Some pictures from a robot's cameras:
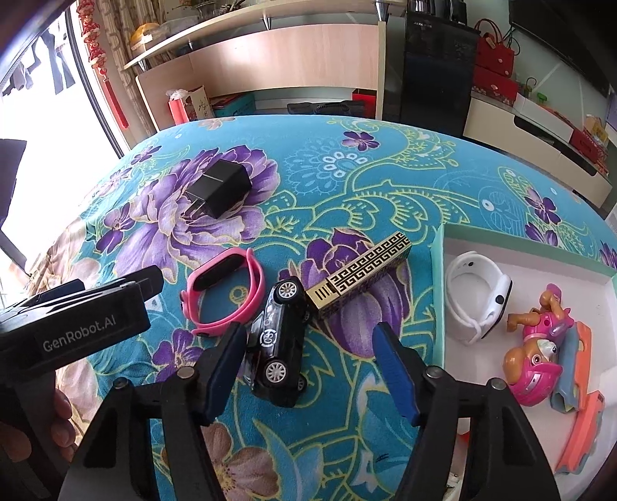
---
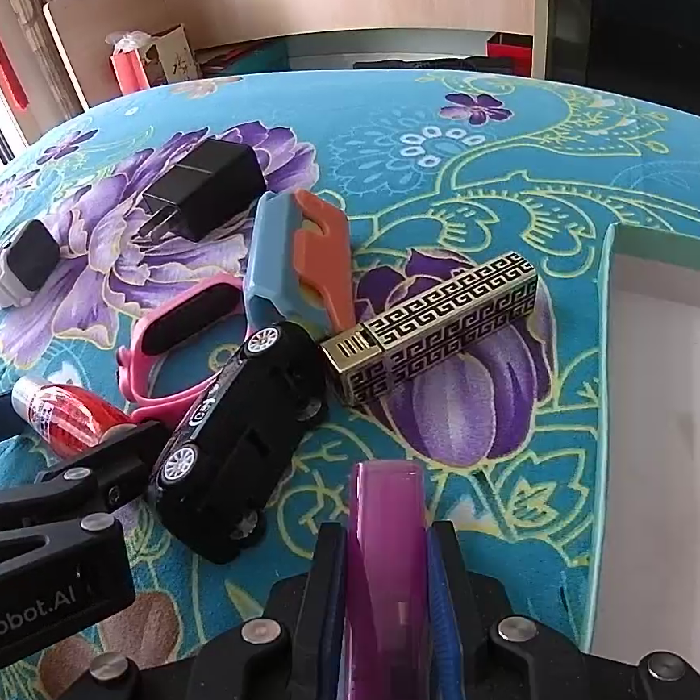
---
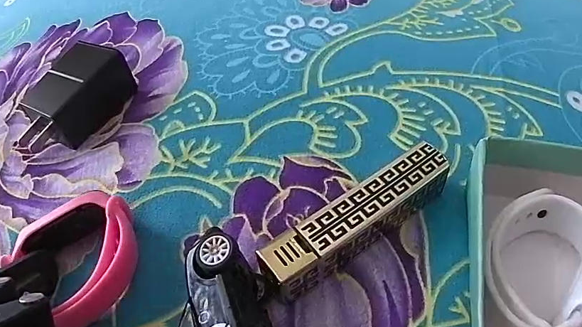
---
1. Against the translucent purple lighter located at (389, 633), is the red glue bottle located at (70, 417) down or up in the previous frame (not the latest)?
up
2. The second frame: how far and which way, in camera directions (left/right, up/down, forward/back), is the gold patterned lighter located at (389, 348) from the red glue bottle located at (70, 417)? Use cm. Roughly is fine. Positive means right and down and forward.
[10, -2, 1]
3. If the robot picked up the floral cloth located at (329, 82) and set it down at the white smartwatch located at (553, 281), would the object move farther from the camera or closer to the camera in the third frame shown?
closer
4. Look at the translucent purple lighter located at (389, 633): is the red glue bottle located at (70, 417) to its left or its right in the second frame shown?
left
